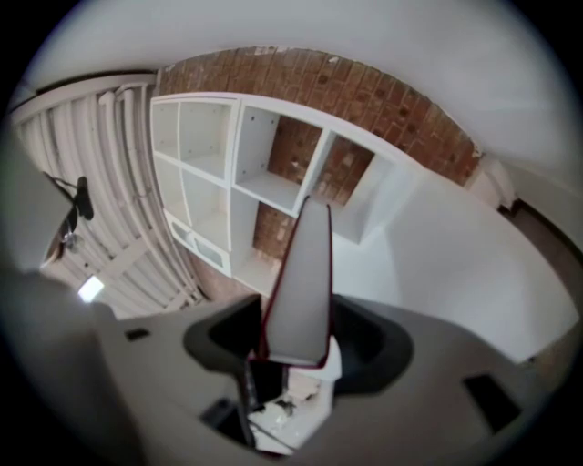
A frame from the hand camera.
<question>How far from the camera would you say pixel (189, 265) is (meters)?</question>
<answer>It's 2.086 meters away.</answer>
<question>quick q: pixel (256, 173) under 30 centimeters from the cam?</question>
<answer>no</answer>
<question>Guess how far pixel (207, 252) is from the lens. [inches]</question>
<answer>The camera is 31.9 inches from pixel (207, 252).</answer>
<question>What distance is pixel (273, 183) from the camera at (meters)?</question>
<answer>It's roughly 0.505 meters from the lens.</answer>
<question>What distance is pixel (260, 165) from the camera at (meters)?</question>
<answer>It's 0.502 meters away.</answer>
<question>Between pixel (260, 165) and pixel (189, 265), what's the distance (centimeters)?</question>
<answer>It's about 253.1 centimeters.</answer>
